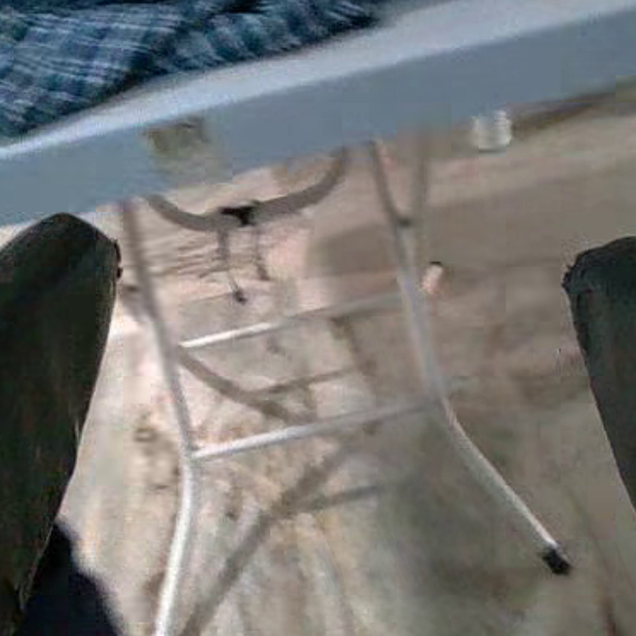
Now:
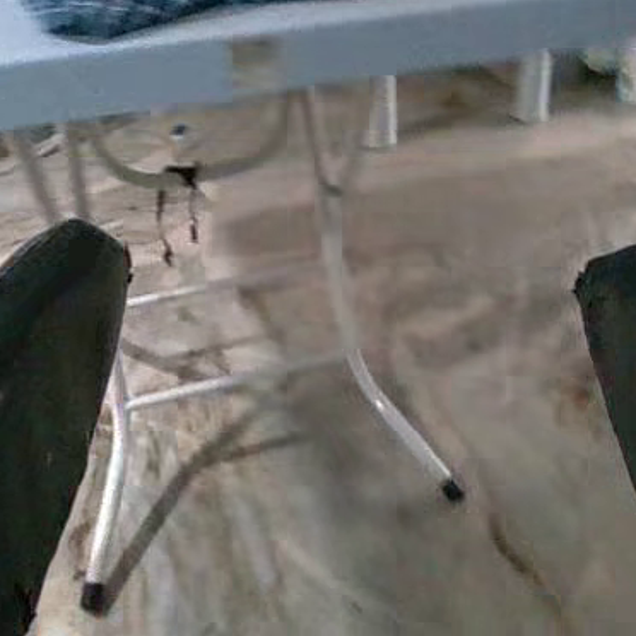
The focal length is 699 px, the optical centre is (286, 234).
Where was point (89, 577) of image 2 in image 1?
[159, 634]
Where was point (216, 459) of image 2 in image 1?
[296, 508]
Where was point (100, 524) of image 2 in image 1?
[172, 574]
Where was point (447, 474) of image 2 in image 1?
[548, 540]
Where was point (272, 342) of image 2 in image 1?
[362, 376]
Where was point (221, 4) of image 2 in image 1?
[158, 75]
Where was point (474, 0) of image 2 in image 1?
[459, 43]
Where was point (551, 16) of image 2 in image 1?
[572, 51]
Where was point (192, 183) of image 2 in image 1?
[249, 222]
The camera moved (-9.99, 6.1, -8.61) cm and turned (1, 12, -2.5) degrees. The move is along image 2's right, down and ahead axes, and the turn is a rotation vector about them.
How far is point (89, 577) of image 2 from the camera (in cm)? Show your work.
Same point in image 1: (159, 634)
Lens distortion: small
With the camera's turn undone = (159, 634) rotated by (-1, -12, 2.5) degrees = (-23, 668)
Disparity in x = -23 − 89 = -112 px
Pixels from centre = -23 − 286 = -309 px
Depth = (focal length × move right − pixels from centre × move ahead) ÷ disparity = (699 × (-9.99) − (-309) × (-8.61)) ÷ (-112) = (-6983.01 − 2660.49) ÷ (-112) = -9643.5 ÷ (-112) = 86.1 cm
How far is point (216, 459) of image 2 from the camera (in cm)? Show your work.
Same point in image 1: (296, 508)
Lens distortion: small
With the camera's turn undone = (296, 508) rotated by (-1, -12, 2.5) degrees = (135, 525)
Disparity in x = 135 − 216 = -81 px
Pixels from centre = 135 − 286 = -151 px
Depth = (focal length × move right − pixels from centre × move ahead) ÷ disparity = (699 × (-9.99) − (-151) × (-8.61)) ÷ (-81) = (-6983.01 − 1300.11) ÷ (-81) = -8283.12 ÷ (-81) = 102.3 cm
